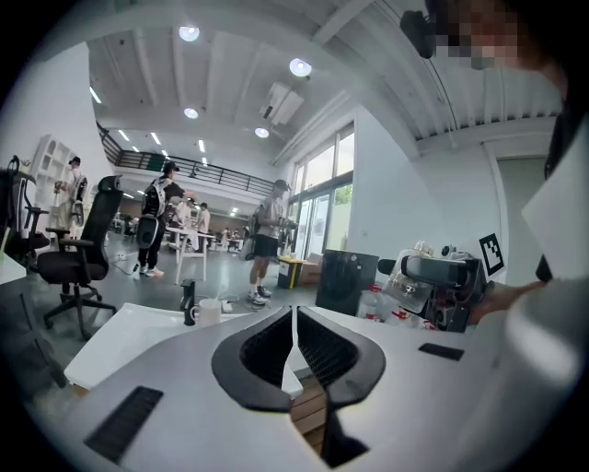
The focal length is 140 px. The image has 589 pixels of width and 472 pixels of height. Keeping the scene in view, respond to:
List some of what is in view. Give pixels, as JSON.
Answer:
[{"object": "counter", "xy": [139, 335]}]

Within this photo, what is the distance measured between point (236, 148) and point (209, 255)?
16.476 ft

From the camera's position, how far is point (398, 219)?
181.6 cm

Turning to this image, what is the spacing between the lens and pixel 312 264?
2.806 meters

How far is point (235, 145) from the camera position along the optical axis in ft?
18.352

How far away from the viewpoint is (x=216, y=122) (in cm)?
478.0

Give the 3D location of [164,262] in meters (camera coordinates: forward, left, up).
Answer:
(2.316, 2.758, -0.523)

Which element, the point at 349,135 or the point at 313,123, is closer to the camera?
the point at 349,135

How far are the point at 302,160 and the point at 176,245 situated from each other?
17.622 feet

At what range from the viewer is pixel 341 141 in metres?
3.529

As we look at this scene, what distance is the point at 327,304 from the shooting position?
1.718 m

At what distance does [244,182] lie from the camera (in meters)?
6.105

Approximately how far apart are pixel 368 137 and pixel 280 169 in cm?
509.9

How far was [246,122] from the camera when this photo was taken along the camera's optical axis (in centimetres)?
485.5

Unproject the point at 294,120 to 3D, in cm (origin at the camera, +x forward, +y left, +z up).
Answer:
(436.7, -4.3, 445.0)

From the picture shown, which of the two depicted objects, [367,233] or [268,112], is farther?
[268,112]

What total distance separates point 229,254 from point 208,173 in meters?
3.816

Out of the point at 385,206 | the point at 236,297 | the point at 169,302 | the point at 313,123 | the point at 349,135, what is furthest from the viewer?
the point at 313,123
